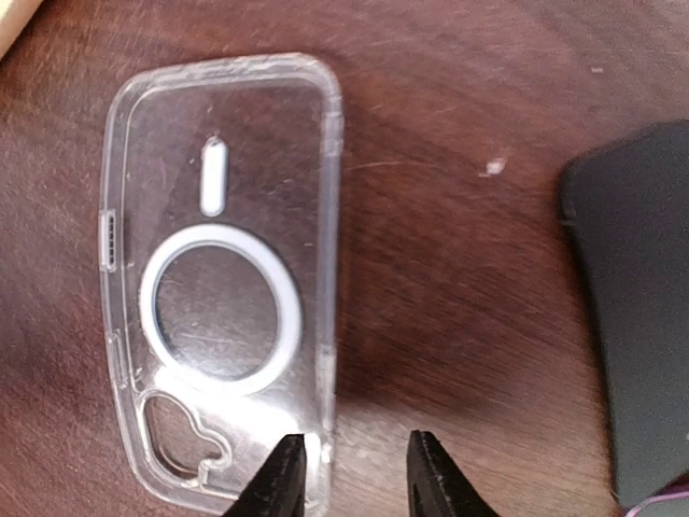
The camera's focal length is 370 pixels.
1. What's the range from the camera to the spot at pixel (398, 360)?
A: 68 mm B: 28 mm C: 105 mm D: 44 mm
C
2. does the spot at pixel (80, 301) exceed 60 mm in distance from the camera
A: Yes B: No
A
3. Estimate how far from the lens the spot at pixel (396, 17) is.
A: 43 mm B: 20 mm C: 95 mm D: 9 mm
C
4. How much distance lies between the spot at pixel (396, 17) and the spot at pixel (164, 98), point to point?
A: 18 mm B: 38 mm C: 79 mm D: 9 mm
C
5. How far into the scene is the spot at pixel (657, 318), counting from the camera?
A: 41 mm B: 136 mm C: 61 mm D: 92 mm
D
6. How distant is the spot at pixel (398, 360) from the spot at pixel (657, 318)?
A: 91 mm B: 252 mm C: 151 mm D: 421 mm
A
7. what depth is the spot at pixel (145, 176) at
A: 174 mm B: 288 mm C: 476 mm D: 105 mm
D
